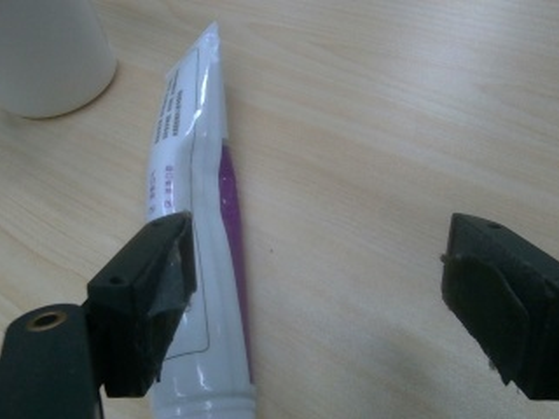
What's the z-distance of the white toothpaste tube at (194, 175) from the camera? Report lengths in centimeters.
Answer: 14.3 centimeters, roughly.
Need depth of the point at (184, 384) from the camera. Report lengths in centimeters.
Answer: About 10.3 centimeters.
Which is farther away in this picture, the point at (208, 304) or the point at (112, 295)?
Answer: The point at (208, 304) is deeper.
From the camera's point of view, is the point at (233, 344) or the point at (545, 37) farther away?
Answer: It's the point at (545, 37).
